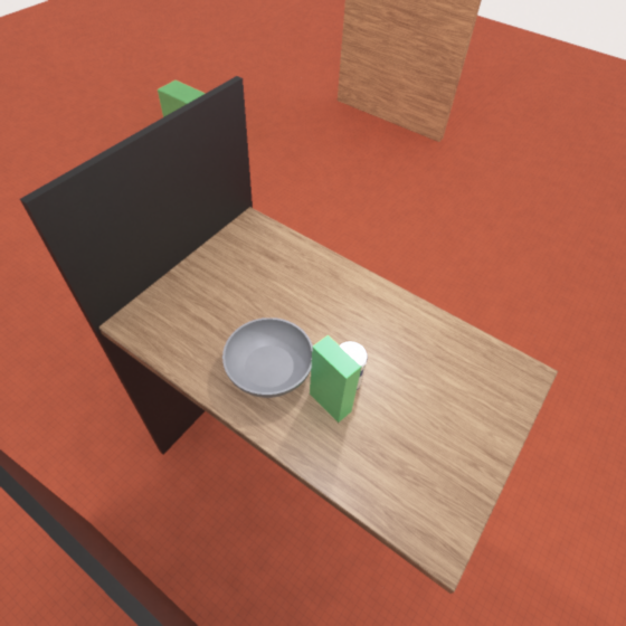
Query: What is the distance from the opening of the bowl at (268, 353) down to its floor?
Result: 52mm
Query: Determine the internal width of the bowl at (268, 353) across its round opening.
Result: 199mm
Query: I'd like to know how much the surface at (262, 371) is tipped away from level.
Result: 0 degrees
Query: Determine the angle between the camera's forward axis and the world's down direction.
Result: 38 degrees
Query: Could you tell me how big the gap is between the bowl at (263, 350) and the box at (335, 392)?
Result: 14mm
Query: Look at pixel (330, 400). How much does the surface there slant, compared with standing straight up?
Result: 0 degrees
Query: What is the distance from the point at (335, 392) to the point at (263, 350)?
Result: 258mm
